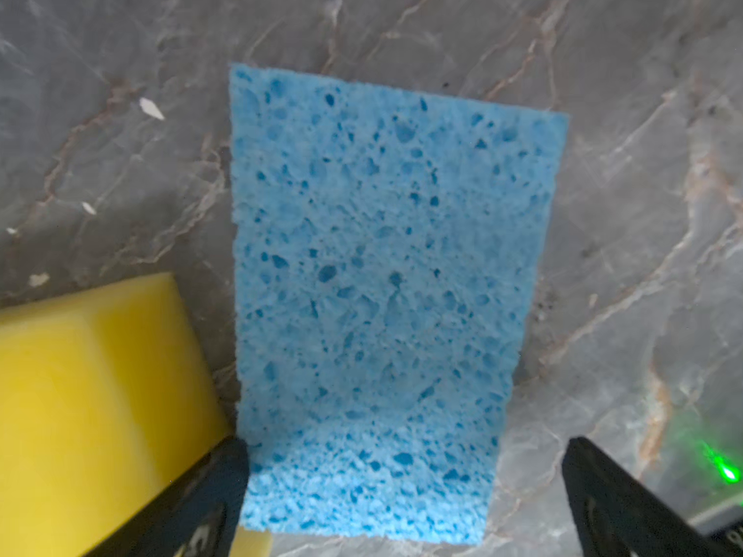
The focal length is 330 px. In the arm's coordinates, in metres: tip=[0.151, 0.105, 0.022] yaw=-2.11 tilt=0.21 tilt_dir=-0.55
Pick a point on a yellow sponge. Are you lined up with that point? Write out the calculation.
Yellow sponge: at (73, 386)
Where the gripper would land: (403, 452)
Offset right in the image ≈ -0.073 m
Offset up in the image ≈ 0.030 m
Image right, in the arm's axes = (cos(yaw), sin(yaw)) = (cos(-2.11), sin(-2.11)) = (-0.513, -0.858)
Image up, in the arm's axes = (-sin(yaw), cos(yaw)) = (0.858, -0.513)
Move = offset right × image right + offset up × image up = -0.073 × (-0.513, -0.858) + 0.030 × (0.858, -0.513) = (0.063, 0.047) m
Target = tip + move = (0.151, 0.105) + (0.063, 0.047) = (0.214, 0.152) m
Distance to move = √(0.063² + 0.047²) = 0.079 m
Lined up (within 0.02 m)? 0.079 ≥ 0.02, so no
